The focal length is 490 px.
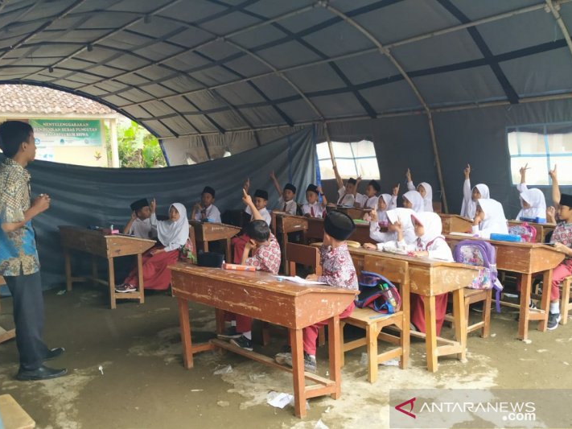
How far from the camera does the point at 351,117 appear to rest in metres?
10.4

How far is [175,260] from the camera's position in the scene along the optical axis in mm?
7318

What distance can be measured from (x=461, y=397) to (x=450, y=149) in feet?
19.8

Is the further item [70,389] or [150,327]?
[150,327]

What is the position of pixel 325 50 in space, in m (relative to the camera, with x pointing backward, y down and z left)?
(-8.66, -2.89, -0.70)

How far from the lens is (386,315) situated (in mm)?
4060

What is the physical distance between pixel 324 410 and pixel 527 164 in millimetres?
6162

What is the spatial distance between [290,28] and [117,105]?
8.95 meters

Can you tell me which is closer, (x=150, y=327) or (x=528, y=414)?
(x=528, y=414)

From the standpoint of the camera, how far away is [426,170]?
9428 mm

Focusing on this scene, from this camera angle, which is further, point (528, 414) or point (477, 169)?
point (477, 169)

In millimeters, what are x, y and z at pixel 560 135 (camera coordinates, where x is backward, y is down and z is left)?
(-7596, -1226, -4268)

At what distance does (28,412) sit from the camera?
363 centimetres

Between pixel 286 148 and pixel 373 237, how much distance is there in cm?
387

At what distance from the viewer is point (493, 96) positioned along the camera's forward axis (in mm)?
7928

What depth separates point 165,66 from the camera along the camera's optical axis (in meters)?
11.0

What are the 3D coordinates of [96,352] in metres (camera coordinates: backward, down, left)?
(-4.82, 1.35, 1.85)

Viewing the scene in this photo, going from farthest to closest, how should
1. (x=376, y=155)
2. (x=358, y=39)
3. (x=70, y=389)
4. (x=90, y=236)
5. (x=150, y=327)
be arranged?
1. (x=376, y=155)
2. (x=358, y=39)
3. (x=90, y=236)
4. (x=150, y=327)
5. (x=70, y=389)

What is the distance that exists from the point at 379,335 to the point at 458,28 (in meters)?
4.64

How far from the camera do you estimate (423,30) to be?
7206 millimetres

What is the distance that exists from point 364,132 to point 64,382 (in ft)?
25.5

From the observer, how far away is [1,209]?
12.7 feet

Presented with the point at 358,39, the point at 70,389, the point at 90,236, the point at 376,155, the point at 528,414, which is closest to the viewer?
the point at 528,414
